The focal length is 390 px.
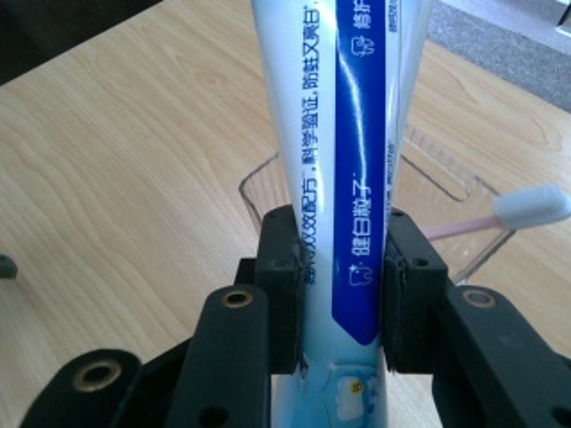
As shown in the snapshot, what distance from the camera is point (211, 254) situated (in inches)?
11.94

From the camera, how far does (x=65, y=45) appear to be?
112.6cm

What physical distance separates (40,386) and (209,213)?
0.165 meters

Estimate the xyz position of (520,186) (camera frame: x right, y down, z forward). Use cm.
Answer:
(19.3, -2.3, 31.1)

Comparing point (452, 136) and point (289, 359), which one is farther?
point (452, 136)

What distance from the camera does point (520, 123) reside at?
0.343m

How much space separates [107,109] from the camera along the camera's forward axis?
0.394 m

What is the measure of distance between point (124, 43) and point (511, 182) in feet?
1.408

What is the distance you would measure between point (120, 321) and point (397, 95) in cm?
26.6

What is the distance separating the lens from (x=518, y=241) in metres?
0.287

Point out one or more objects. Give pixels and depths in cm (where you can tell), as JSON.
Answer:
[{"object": "clear plastic box", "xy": [434, 184]}, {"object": "pink toothbrush", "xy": [516, 214], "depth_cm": 15.9}]

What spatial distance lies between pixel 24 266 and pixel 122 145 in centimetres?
13.2

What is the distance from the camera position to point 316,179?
0.083 m

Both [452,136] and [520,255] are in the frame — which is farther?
[452,136]

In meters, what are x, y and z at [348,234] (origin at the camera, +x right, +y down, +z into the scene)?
(0.014, 0.004, 0.082)

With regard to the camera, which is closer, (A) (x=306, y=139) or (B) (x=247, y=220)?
(A) (x=306, y=139)

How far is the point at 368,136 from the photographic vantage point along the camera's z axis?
80 millimetres

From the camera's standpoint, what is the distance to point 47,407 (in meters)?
0.051
